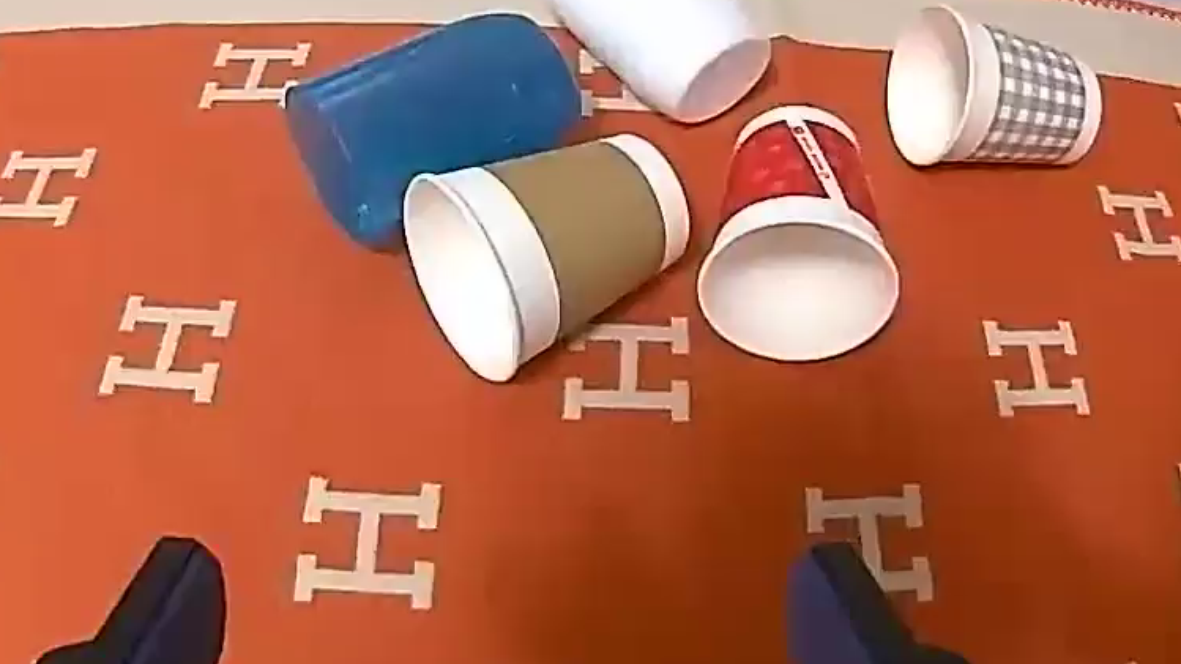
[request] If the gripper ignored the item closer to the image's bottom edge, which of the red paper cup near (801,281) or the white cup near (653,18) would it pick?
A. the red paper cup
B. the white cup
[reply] B. the white cup
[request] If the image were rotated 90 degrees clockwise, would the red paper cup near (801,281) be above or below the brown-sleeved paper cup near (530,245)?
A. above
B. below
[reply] B. below
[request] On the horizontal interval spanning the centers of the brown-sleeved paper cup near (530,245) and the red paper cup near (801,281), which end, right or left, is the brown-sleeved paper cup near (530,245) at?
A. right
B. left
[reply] B. left
